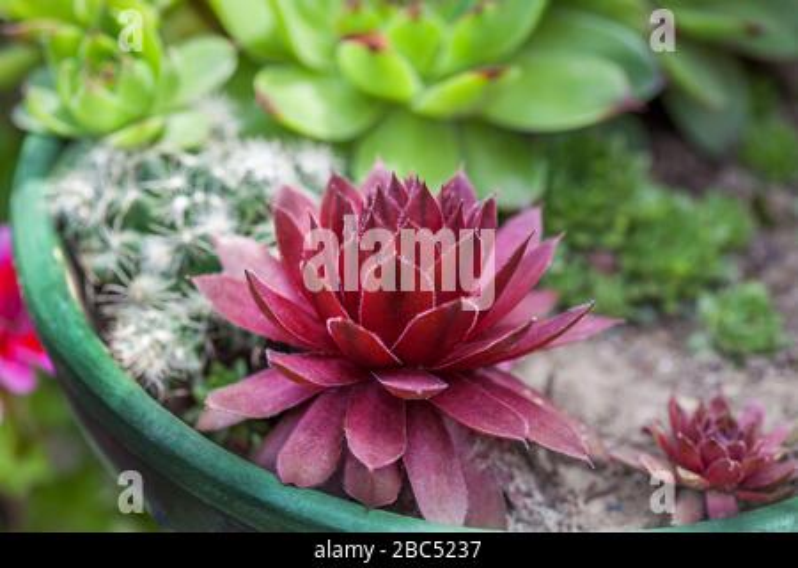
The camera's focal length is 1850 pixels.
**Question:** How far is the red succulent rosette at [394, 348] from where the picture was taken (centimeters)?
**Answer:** The depth is 36.7 cm.

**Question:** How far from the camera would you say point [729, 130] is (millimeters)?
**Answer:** That's 515 mm.

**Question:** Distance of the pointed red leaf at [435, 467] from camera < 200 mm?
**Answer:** no

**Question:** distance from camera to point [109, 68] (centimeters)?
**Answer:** Somewhere near 43.6 cm.

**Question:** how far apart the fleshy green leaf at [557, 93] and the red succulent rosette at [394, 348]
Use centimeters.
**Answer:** It comes to 11.1 cm.

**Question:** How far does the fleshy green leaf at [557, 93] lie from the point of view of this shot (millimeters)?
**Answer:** About 452 mm from the camera.

